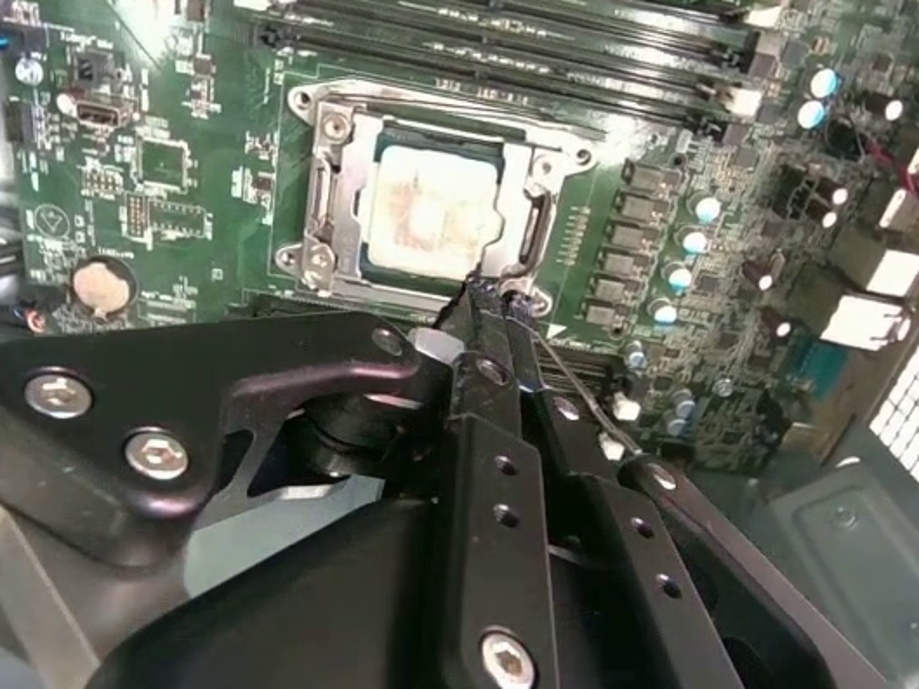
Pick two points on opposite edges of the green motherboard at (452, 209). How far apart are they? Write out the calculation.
Real size ≈ 30.3 cm
Edge pixels: (23, 209), (918, 209)
Apparent size = 918 − 23 = 895 px
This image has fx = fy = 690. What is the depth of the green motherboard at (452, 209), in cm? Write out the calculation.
Depth = focal length × real size / apparent size = 690 × 30.3 / 895 = 23.4 cm
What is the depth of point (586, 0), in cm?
20.4
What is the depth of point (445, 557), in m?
0.073
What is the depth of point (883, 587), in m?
0.199
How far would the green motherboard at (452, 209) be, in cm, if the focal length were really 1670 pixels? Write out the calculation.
Depth = focal length × real size / apparent size = 1670 × 30.3 / 895 = 56.5 cm
